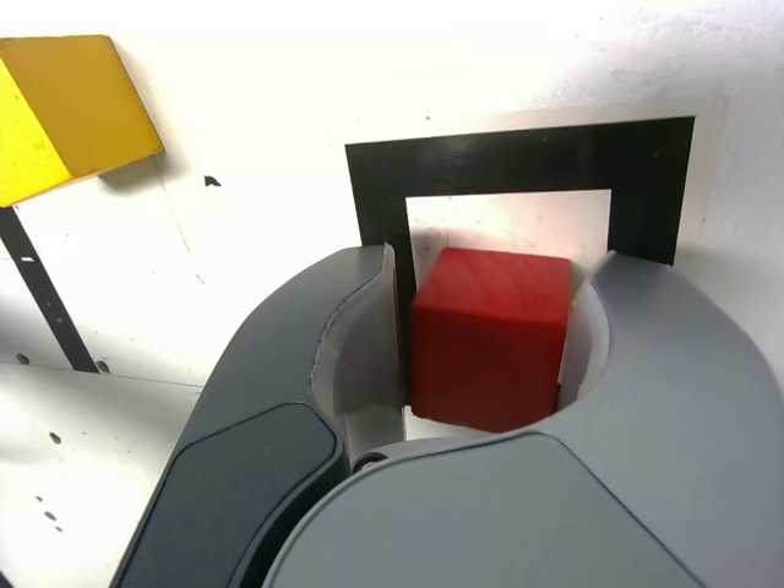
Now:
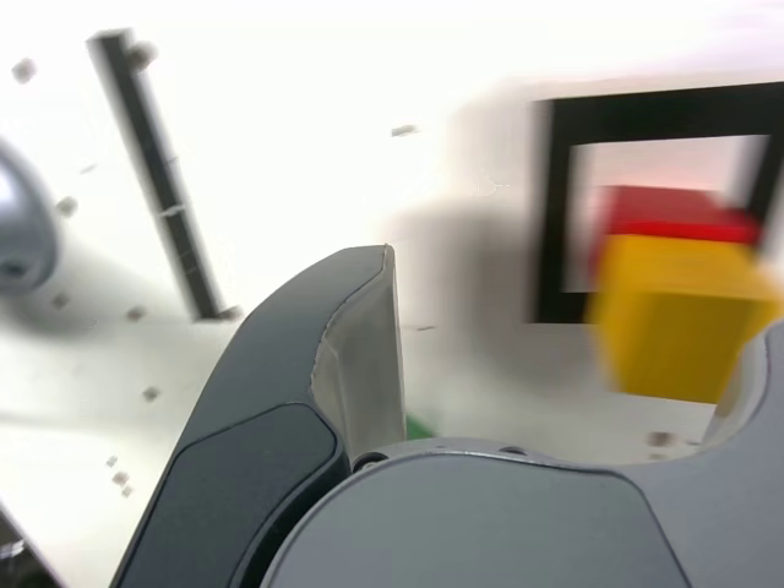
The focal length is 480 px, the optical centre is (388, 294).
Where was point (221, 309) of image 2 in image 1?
[94, 359]
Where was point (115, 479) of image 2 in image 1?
[47, 515]
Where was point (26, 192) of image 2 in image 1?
out of view
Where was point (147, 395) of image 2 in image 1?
[53, 438]
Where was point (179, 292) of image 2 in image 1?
[55, 338]
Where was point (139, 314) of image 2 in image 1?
[27, 357]
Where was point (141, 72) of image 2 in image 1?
out of view
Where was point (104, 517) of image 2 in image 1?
[46, 550]
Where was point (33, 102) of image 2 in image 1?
out of view
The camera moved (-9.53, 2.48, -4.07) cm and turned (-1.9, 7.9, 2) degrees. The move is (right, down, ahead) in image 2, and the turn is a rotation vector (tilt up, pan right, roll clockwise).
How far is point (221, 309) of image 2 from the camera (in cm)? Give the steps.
Same point in image 1: (94, 359)
Lens distortion: small
With the camera's turn undone = (94, 359) rotated by (1.9, -7.9, -2) degrees = (-2, 361)
Disparity in x = -2 - 221 = -223 px
Pixels from centre = -2 - 388 = -390 px
Depth = (focal length · move right - pixels from centre · move ahead) / disparity = (480 · (-9.53) - (-390) · (-4.07)) / (-223) = (-4574.4 - 1587.3) / (-223) = -6161.7 / (-223) = 27.6 cm
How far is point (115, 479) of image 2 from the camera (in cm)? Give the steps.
Same point in image 1: (47, 515)
Lens distortion: small
With the camera's turn undone = (47, 515) rotated by (1.9, -7.9, -2) degrees = (-48, 535)
Disparity in x = -48 - 115 = -163 px
Pixels from centre = -48 - 388 = -436 px
Depth = (focal length · move right - pixels from centre · move ahead) / disparity = (480 · (-9.53) - (-436) · (-4.07)) / (-163) = (-4574.4 - 1774.52) / (-163) = -6348.92 / (-163) = 39.0 cm
